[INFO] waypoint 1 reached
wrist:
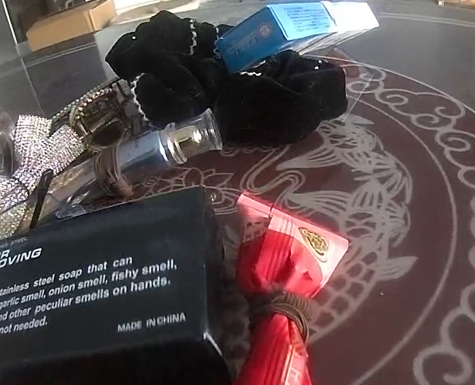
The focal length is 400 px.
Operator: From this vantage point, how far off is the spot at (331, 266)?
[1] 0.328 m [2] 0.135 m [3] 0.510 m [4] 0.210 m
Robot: 2
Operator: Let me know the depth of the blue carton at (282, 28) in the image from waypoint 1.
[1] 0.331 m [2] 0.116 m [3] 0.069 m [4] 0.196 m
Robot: 4
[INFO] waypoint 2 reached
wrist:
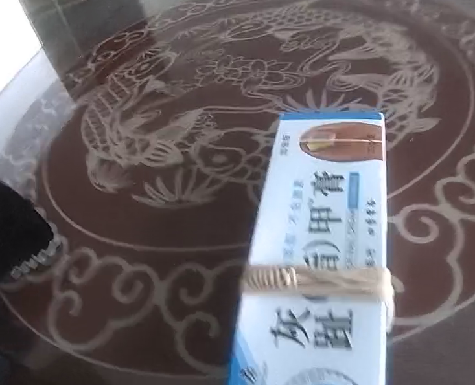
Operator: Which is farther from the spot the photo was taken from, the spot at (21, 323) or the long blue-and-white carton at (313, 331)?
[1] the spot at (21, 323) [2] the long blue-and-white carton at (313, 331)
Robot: 1
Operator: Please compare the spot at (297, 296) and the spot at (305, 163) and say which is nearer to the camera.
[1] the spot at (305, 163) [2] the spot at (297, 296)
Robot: 2
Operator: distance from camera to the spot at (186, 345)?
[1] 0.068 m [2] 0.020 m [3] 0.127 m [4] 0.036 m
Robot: 3
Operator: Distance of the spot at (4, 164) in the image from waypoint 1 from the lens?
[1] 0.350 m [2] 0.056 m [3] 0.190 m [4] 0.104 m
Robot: 3
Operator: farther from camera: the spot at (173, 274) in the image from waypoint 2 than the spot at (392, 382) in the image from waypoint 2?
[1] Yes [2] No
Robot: 1
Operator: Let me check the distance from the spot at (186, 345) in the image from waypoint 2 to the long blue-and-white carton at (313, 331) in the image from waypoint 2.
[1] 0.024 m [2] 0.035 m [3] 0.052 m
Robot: 3
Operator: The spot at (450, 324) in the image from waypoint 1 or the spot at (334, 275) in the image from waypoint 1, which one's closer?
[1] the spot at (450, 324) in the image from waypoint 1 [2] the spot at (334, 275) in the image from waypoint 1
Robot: 1
